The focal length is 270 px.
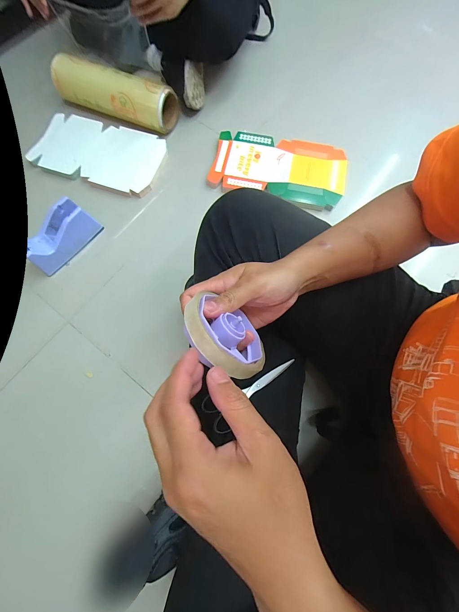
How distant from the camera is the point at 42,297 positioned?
57.6 centimetres

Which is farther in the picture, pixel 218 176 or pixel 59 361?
pixel 218 176

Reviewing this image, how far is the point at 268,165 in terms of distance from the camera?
65.2 cm

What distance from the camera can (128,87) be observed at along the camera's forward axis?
63.1 cm

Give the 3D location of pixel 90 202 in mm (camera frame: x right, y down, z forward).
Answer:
(-336, -251, 644)

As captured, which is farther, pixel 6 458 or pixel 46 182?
pixel 46 182

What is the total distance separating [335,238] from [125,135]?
638 millimetres

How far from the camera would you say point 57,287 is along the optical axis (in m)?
0.60

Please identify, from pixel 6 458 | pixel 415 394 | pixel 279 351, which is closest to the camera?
pixel 415 394

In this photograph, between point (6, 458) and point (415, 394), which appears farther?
point (6, 458)

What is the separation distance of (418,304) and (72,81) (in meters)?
0.91

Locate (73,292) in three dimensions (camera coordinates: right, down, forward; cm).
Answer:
(-36.4, -3.2, 62.0)

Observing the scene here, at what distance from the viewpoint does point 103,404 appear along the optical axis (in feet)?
1.79

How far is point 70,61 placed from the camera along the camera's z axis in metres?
0.64

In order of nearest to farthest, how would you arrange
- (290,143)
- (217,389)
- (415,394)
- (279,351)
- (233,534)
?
(233,534) < (217,389) < (415,394) < (279,351) < (290,143)

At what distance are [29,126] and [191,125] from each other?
1.781ft

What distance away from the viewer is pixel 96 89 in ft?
2.14

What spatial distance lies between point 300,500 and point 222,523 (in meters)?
0.05

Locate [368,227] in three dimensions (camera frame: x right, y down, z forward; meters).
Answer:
(0.165, -0.093, 0.315)

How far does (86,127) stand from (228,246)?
61.1 centimetres

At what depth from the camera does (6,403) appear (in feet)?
1.78

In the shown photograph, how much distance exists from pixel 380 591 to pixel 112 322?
57.3cm

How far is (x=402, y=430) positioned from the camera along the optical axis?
290mm
